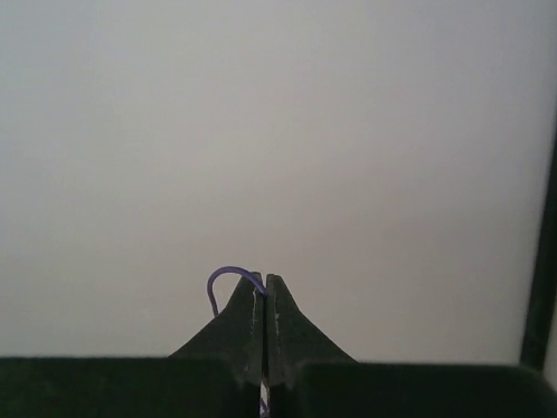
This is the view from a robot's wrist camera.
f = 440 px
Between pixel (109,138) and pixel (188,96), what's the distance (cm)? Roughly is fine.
14cm
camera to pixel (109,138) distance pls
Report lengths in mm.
632mm
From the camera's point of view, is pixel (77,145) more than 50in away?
Nope
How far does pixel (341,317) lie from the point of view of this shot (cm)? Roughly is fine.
74cm
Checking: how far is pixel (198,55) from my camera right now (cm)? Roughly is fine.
57cm
